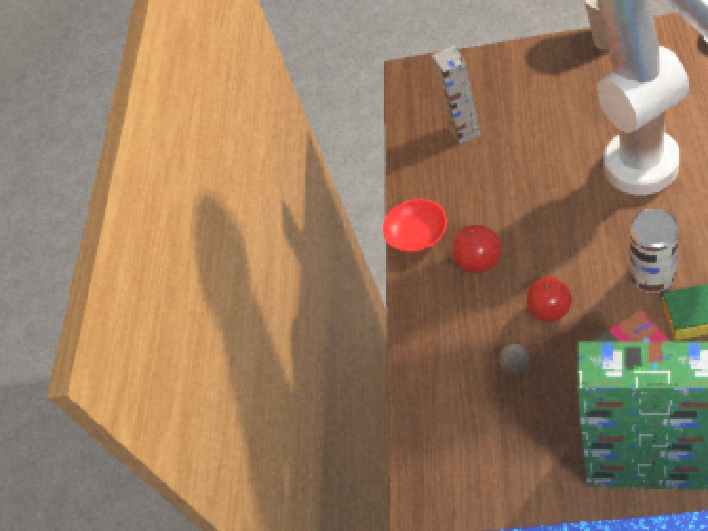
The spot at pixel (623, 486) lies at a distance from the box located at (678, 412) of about 0.8 feet.
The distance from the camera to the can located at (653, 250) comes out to 4.0 feet.
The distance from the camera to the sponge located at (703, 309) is 4.1 feet.
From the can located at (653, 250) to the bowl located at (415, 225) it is 1.3 feet.
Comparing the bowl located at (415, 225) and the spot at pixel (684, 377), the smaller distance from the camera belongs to the spot at pixel (684, 377).
